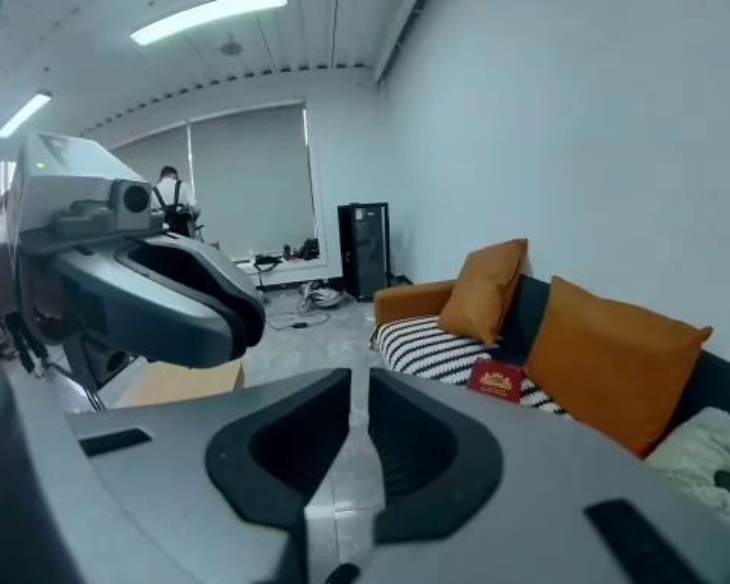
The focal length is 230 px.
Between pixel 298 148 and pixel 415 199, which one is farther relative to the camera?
pixel 298 148

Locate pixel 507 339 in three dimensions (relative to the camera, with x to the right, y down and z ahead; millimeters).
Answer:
(673, 244, 1001)

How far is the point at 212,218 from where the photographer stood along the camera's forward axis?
2.823 meters

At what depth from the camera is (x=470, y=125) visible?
110.8 centimetres

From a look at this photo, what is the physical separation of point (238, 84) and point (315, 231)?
2362 millimetres

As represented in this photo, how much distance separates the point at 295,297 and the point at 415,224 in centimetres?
166.8

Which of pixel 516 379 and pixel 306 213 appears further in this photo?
pixel 306 213

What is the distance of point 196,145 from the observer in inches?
95.80

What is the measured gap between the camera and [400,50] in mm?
1660

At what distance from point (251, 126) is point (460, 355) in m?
3.529

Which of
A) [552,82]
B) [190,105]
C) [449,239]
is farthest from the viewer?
[190,105]

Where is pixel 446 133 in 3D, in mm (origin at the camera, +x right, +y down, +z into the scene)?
(605, -1152, 1388)

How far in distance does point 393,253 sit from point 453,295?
201.1 centimetres

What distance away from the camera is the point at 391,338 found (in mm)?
1168

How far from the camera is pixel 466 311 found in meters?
0.974

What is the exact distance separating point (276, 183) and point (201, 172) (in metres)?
1.156

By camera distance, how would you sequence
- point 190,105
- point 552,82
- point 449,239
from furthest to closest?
point 190,105, point 449,239, point 552,82

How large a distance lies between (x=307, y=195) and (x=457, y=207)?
2.143m

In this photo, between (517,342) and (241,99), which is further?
(241,99)

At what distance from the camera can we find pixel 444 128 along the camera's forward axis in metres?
1.387

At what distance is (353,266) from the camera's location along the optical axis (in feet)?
8.035

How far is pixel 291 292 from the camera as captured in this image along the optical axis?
9.676 ft

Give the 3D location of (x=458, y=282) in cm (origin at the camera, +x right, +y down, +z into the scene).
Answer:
(48.4, -4.4, 114.4)
